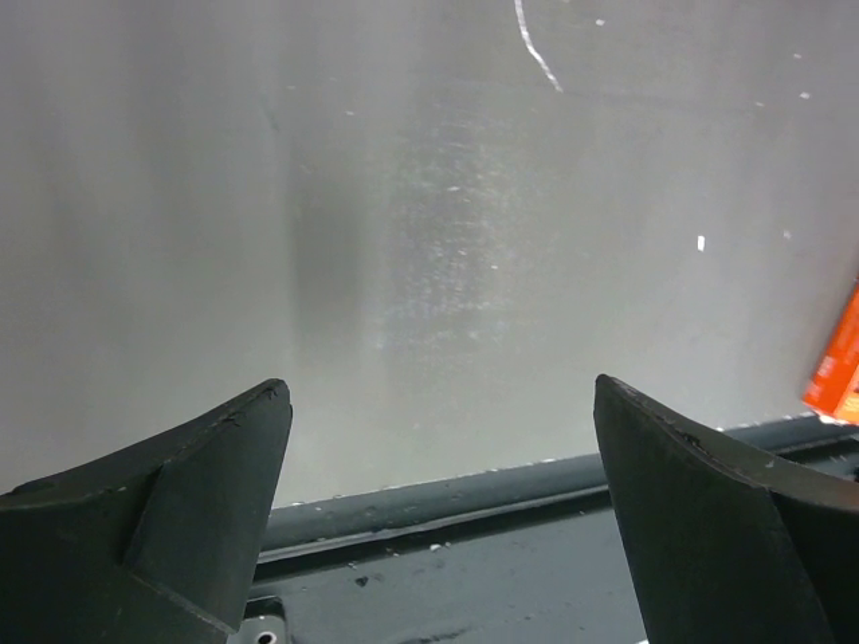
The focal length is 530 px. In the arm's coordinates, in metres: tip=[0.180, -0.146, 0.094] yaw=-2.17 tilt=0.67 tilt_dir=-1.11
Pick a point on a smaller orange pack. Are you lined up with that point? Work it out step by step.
Smaller orange pack: pixel (834, 389)
Where the gripper would land if lowered straight down: (371, 315)
Offset right in the picture ≈ 0.289 m
Offset up in the picture ≈ -0.075 m
Picture right, in the arm's axes = (cos(yaw), sin(yaw)) = (cos(-2.17), sin(-2.17)) = (-0.564, -0.826)
Picture up, in the arm's axes = (-sin(yaw), cos(yaw)) = (0.826, -0.564)
Move = offset right × picture right + offset up × picture up = 0.289 × (-0.564, -0.826) + (-0.075) × (0.826, -0.564) = (-0.225, -0.196) m
New position = tip + move = (0.180, -0.146) + (-0.225, -0.196) = (-0.045, -0.342) m
Length of the move = √((-0.225)² + (-0.196)²) = 0.298 m
Lined up (within 0.02 m)? 0.298 ≥ 0.02, so no
